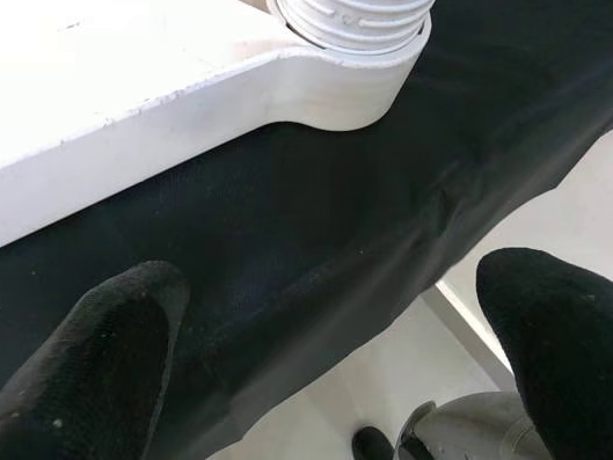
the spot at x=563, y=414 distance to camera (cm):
7
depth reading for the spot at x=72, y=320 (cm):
7
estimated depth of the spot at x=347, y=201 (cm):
19
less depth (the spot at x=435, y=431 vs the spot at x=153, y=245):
spot at x=153, y=245
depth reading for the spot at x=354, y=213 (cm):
19
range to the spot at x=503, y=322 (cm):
9
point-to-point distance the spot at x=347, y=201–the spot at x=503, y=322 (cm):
11
